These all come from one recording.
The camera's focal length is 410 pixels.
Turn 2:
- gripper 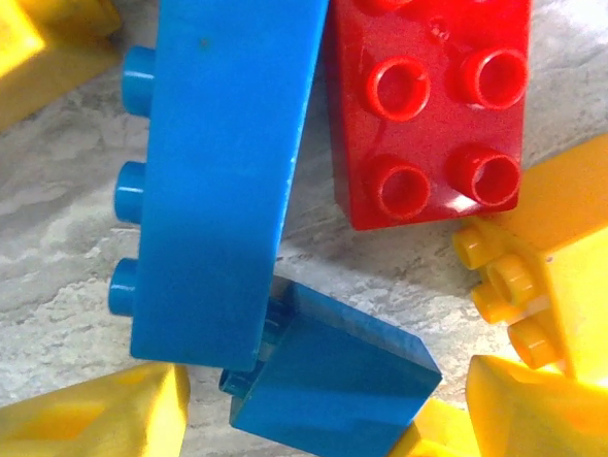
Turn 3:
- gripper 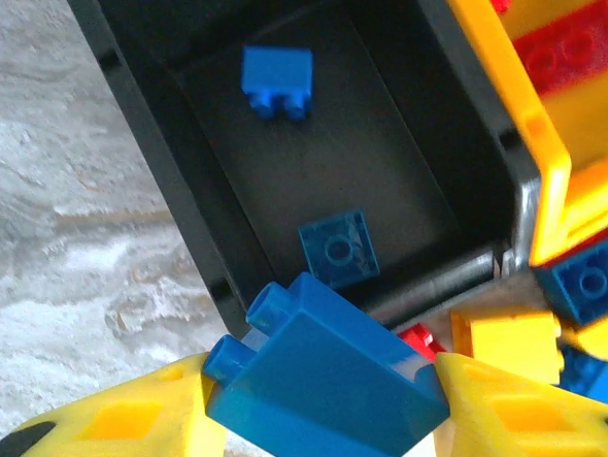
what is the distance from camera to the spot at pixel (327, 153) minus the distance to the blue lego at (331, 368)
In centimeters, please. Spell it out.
Fourteen centimetres.

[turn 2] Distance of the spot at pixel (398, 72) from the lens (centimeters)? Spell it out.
Six centimetres.

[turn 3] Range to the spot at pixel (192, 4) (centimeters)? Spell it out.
Seventeen centimetres.

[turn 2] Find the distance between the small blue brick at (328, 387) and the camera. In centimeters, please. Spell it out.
Eight centimetres.

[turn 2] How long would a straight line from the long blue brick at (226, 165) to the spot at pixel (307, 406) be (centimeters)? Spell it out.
Six centimetres.

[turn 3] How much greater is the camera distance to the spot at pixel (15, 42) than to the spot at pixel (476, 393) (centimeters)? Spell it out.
Sixteen centimetres.

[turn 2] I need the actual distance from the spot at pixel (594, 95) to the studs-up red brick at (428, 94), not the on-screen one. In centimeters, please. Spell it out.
Five centimetres.

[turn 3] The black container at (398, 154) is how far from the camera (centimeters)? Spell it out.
Twenty-one centimetres.

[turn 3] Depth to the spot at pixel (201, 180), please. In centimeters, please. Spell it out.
Seventeen centimetres.

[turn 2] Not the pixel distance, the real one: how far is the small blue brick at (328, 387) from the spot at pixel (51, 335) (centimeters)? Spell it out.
Six centimetres.

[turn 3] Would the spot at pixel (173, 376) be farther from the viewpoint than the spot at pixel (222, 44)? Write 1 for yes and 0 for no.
0

